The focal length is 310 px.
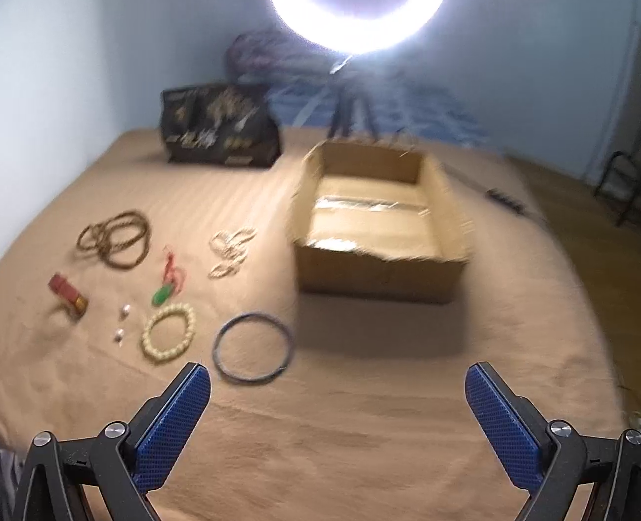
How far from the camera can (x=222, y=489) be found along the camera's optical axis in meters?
0.166

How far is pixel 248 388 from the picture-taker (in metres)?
0.228

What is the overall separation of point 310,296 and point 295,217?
8.1 centimetres

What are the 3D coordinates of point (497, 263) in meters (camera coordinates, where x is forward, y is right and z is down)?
(0.339, 0.223, 0.001)

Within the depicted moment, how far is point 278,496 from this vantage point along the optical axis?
6.52 inches

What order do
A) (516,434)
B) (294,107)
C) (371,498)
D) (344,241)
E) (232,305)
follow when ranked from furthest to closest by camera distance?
(294,107) → (344,241) → (232,305) → (371,498) → (516,434)

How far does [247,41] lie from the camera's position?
3.162ft

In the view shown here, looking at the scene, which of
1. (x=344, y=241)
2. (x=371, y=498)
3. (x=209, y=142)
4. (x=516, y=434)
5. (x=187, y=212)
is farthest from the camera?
(x=209, y=142)

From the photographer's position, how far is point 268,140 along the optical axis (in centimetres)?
46.8

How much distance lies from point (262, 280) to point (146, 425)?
0.247 metres

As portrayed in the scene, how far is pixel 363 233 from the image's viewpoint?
0.363 meters

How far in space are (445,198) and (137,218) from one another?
1.407 ft

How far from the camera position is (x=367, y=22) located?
1.110 ft

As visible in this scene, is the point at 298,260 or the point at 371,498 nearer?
the point at 371,498

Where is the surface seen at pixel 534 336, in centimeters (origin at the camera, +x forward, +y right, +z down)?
(25.9, 22.8, 7.9)

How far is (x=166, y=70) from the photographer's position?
72.9 cm

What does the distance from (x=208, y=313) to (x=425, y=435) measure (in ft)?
0.737

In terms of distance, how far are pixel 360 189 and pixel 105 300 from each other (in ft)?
1.221

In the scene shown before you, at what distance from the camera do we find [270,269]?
12.75 inches

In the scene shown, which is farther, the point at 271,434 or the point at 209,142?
the point at 209,142

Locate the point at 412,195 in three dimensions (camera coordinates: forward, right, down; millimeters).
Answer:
(433, 136, -98)

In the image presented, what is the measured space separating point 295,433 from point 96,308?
0.264 m
